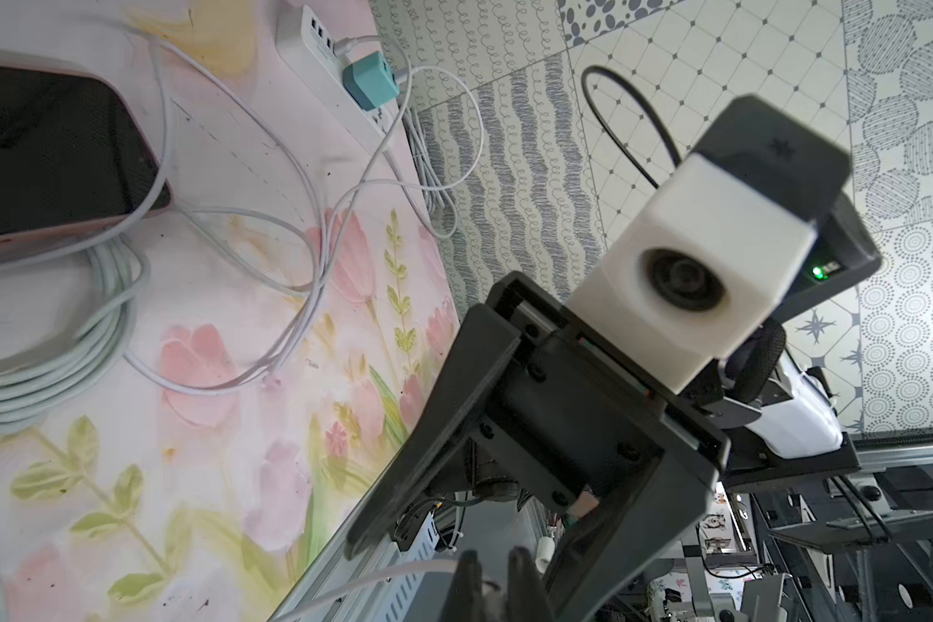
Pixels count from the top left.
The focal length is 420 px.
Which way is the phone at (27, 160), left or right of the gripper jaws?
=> Left
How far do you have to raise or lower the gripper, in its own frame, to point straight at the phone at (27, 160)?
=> 2.6 in up
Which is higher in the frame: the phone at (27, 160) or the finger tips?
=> The phone at (27, 160)
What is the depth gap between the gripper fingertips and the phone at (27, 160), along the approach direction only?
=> ~5.9 in
